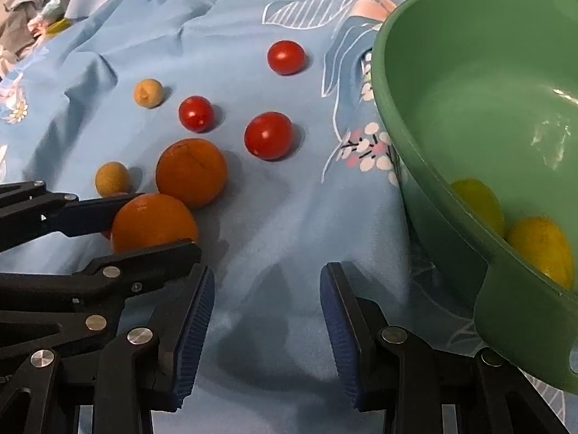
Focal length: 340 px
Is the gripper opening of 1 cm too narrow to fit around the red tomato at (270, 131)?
Yes.
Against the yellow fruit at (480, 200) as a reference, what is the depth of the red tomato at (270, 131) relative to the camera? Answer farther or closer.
Farther.
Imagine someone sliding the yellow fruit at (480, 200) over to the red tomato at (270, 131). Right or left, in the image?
Left.
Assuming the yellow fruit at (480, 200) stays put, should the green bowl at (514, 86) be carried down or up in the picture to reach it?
Down.
